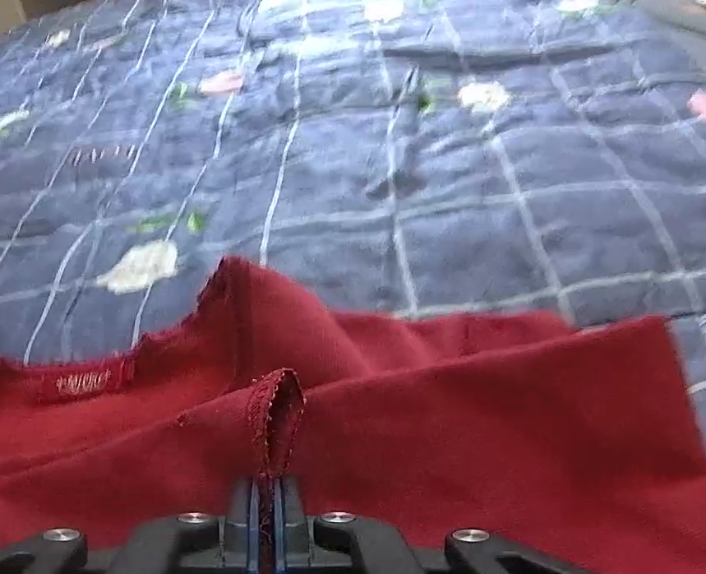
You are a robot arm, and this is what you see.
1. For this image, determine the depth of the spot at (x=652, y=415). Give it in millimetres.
About 196 millimetres.
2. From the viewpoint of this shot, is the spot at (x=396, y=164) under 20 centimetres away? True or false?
False.
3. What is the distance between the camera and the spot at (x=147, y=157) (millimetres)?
About 454 millimetres.
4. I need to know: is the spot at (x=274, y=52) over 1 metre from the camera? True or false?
False.
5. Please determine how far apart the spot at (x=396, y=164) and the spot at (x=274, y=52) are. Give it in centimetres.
About 27.2 centimetres.
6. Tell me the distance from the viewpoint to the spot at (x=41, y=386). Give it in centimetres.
About 27.6 centimetres.
